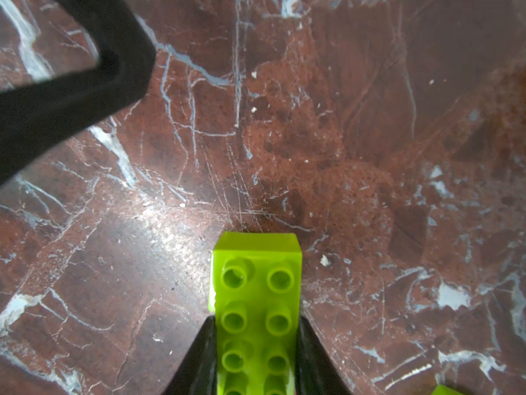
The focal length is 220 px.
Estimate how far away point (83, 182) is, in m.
0.124
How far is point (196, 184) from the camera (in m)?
0.122
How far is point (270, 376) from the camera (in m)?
0.085
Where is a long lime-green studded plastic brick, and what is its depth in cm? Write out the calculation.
Location: (256, 261)
Opposite edges: (215, 312), (298, 315)
Span in pixels = √((298 − 215)² + (315 − 312)²) = 83 px
Real span ≈ 3.0 cm
Distance from the camera = focal length × real span ÷ span in pixels = 220 × 3.0 ÷ 83 = 8.0 cm
